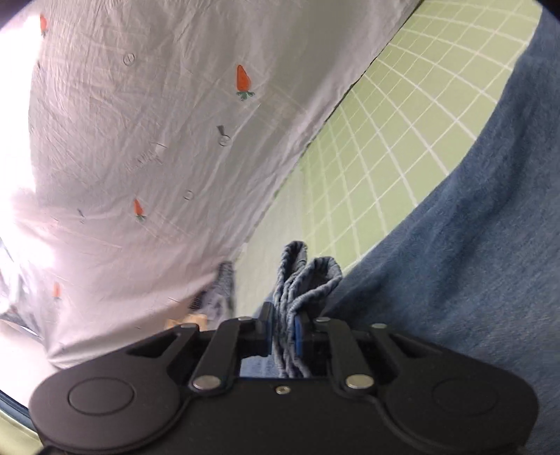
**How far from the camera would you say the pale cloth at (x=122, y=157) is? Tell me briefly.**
The distance from the camera to the pale cloth at (x=122, y=157) is 53.3 cm.

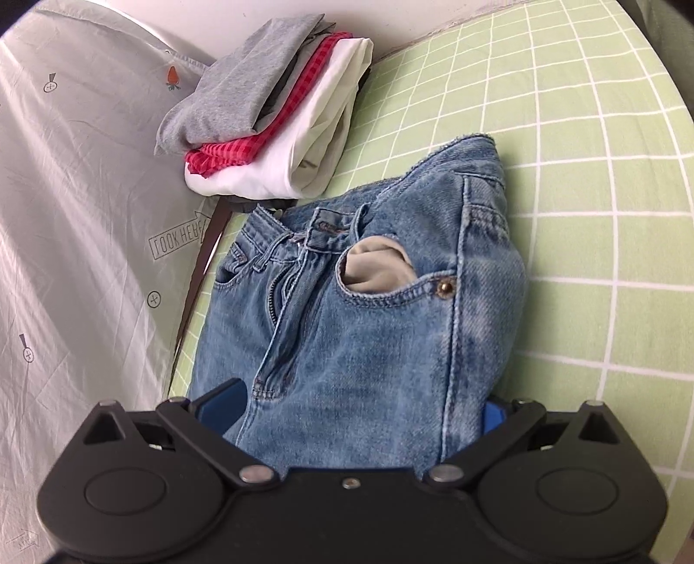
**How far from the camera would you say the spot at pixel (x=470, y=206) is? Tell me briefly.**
The distance from the camera to the spot at pixel (x=470, y=206) is 13.2 cm.

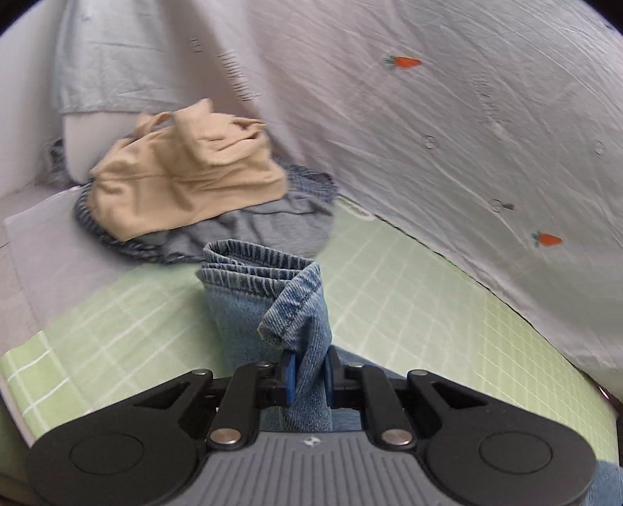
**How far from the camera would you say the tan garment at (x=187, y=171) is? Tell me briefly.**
The distance from the camera to the tan garment at (x=187, y=171) is 26.9 cm.

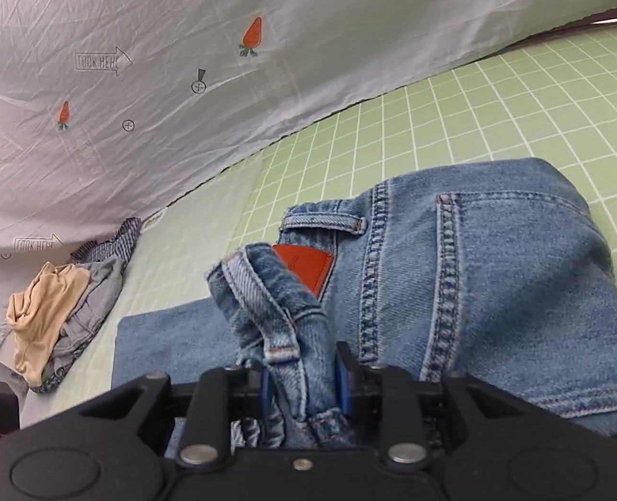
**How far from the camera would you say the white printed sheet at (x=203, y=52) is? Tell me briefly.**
The distance from the camera to the white printed sheet at (x=203, y=52) is 50.4 cm.

